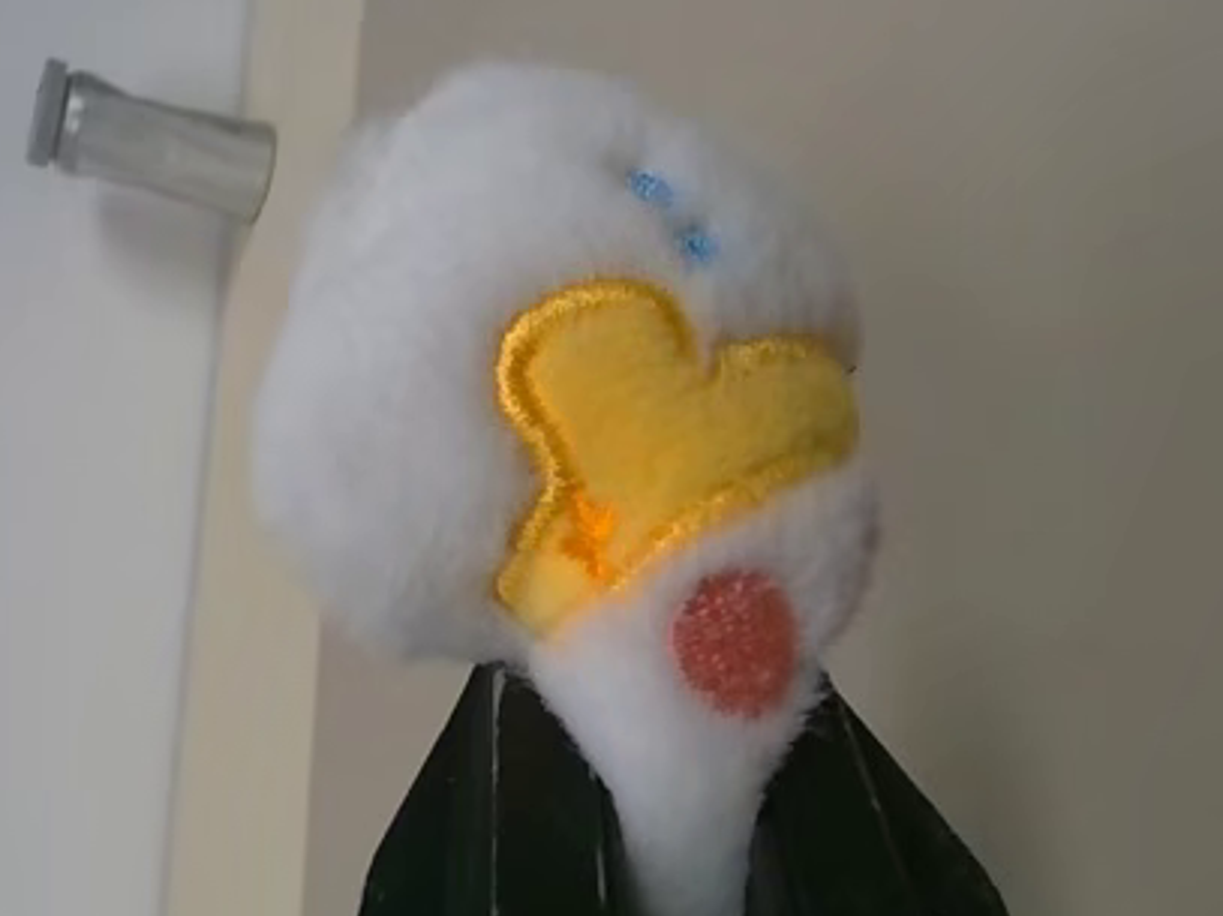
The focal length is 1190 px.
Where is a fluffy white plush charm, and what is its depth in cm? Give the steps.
Position in the image: (578, 412)
Endpoints: (256, 470), (830, 638)
Span in the image = sqrt((830 - 256)^2 + (638 - 470)^2) = 598 px
Real span: about 3.8 cm
Depth = focal length * real span / span in the image = 1190 * 3.8 / 598 = 7.6 cm
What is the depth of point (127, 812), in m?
0.548
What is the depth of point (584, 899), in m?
0.061
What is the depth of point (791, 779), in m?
0.069
